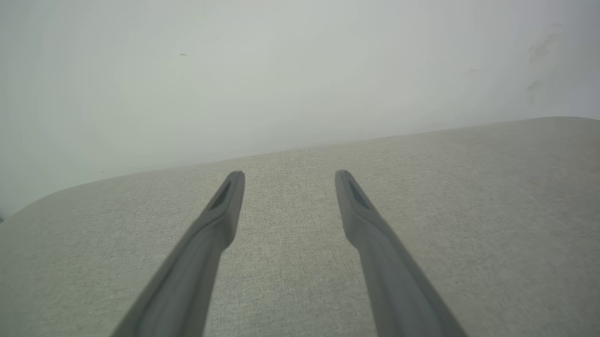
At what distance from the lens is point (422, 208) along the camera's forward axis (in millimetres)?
234

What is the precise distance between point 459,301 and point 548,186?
202 mm

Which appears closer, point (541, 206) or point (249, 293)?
point (249, 293)

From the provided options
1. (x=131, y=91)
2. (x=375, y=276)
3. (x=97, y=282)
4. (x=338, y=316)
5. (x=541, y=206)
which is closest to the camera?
(x=375, y=276)

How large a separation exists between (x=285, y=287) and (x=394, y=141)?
0.298 meters

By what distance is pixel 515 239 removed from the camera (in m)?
0.192

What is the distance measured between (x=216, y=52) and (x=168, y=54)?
3.73 inches

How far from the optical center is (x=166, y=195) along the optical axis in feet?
1.008

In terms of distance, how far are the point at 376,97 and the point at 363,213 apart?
1.684ft

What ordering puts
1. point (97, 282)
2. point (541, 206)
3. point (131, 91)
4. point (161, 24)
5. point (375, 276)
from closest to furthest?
1. point (375, 276)
2. point (97, 282)
3. point (541, 206)
4. point (161, 24)
5. point (131, 91)

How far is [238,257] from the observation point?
0.205m

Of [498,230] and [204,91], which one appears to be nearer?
[498,230]

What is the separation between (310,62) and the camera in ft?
1.579

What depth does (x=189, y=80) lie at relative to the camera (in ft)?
1.544

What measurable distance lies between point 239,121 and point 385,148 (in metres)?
0.325

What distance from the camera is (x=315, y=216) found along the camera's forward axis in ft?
0.787

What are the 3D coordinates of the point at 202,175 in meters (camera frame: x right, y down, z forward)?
(-0.149, 0.023, 0.350)

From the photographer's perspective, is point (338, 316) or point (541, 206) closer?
point (338, 316)

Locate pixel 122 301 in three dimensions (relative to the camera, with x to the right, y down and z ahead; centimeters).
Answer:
(-14.3, 11.5, 17.7)

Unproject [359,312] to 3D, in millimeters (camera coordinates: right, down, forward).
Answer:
(42, 107, 158)

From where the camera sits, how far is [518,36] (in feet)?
1.670

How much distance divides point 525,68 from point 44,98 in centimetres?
111.6

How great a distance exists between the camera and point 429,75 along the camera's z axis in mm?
529
